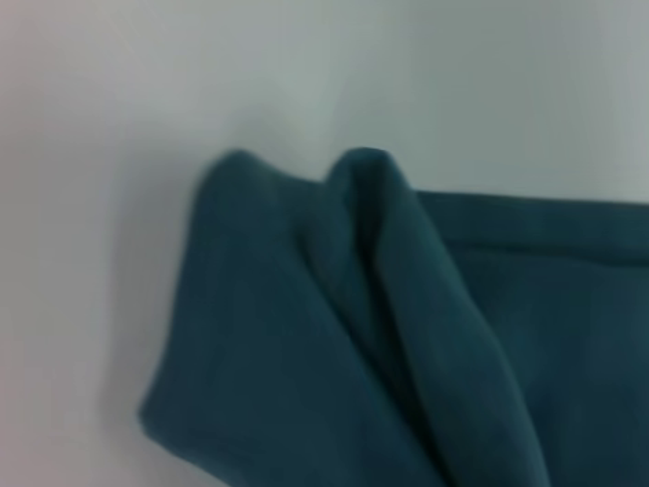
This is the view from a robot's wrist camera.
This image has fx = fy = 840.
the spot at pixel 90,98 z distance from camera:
297 millimetres
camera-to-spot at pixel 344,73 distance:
344 millimetres
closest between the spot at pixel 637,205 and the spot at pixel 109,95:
The spot at pixel 109,95
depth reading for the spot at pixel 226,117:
318 millimetres
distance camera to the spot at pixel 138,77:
307 millimetres
